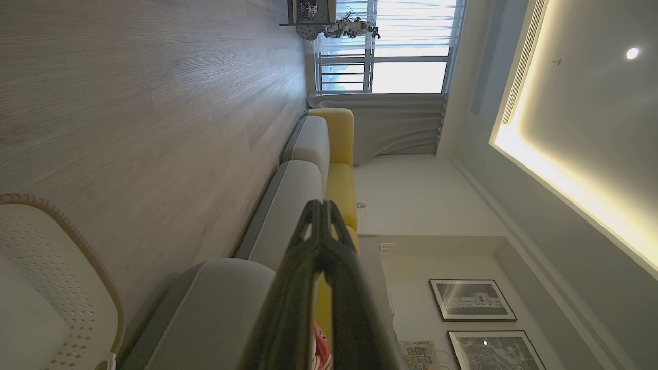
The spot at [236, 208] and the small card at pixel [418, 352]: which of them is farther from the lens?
The small card at pixel [418, 352].
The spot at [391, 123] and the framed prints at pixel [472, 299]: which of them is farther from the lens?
The spot at [391, 123].
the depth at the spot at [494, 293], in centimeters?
230.9 cm.
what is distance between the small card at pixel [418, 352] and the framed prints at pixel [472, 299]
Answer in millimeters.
Straight line: 856 mm.
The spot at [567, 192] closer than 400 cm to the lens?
Yes.
